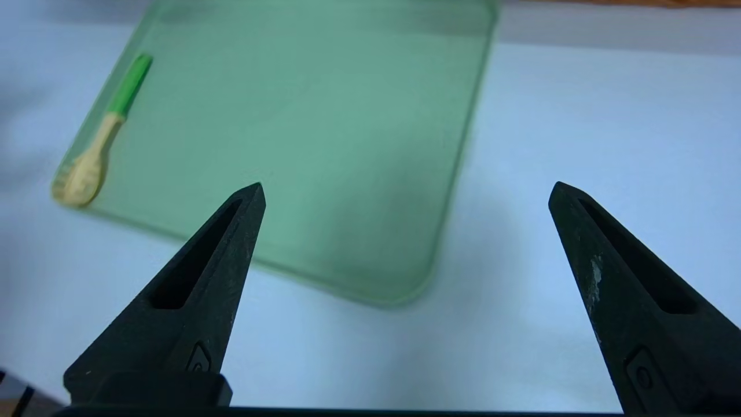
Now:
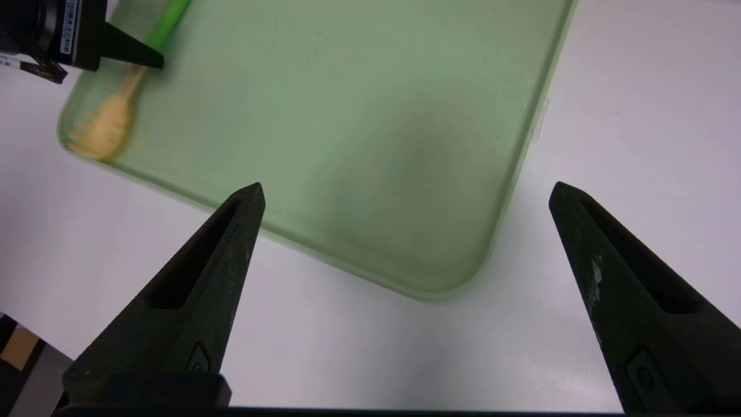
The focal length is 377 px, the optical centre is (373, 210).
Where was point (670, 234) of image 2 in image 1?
hidden
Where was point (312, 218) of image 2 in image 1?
[284, 246]
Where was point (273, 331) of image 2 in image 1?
[253, 351]
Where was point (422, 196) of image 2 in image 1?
[378, 219]
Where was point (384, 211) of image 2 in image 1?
[346, 235]
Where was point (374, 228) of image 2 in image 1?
[338, 250]
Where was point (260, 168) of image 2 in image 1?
hidden
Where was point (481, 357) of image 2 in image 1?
[437, 354]
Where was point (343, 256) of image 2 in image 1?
[312, 277]
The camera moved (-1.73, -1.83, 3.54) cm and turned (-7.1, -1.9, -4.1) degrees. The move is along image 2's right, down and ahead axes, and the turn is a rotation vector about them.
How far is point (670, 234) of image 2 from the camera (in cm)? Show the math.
Same point in image 1: hidden, so can't triangulate
Estimated depth ≈ 19.5 cm
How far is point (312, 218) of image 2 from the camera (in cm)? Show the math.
Same point in image 1: (284, 246)
Lens distortion: small
Corrected for the turn = (284, 246) rotated by (7.1, 1.9, 4.1) degrees = (297, 193)
Shift in y = 193 - 218 = -25 px
Pixels from centre = 193 - 210 = -17 px
Depth = (focal length · move down - pixels from centre · move ahead) / shift = (377 · (-1.83) - (-17) · 3.54) / (-25) = (-689.91 - (-60.18)) / (-25) = -629.73 / (-25) = 25.2 cm
